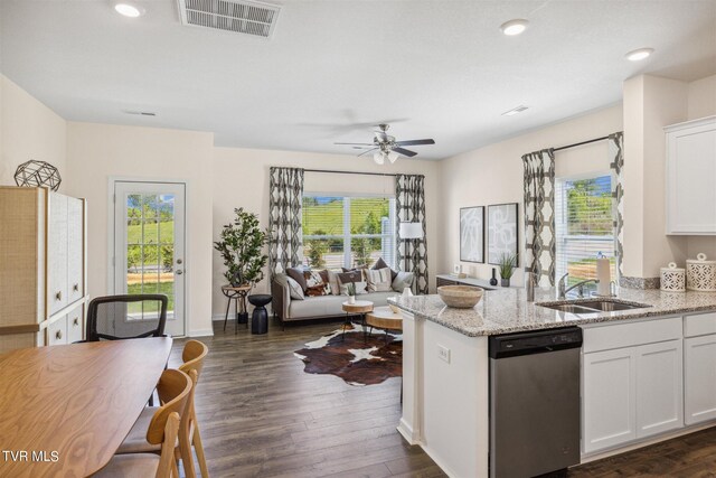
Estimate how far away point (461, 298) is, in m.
2.477
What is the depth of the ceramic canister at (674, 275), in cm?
315.8
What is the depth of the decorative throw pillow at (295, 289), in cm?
563.7
